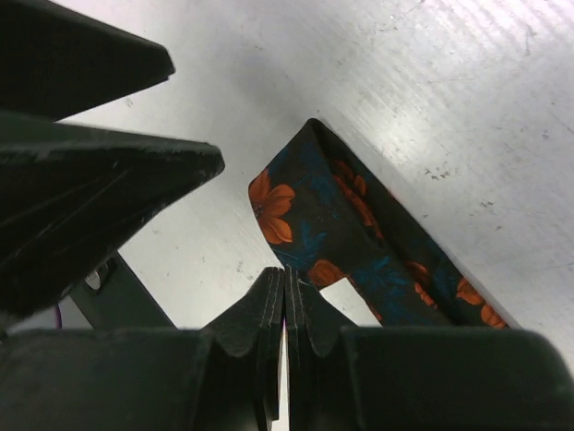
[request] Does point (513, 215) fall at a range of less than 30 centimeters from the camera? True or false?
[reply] True
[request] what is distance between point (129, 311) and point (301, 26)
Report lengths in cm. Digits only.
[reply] 31.6
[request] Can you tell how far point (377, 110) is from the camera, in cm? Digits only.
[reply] 18.0
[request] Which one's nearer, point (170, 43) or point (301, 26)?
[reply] point (301, 26)
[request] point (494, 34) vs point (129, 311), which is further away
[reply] point (129, 311)
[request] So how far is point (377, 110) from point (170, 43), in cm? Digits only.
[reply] 14.4
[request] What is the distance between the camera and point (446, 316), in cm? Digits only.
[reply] 18.4
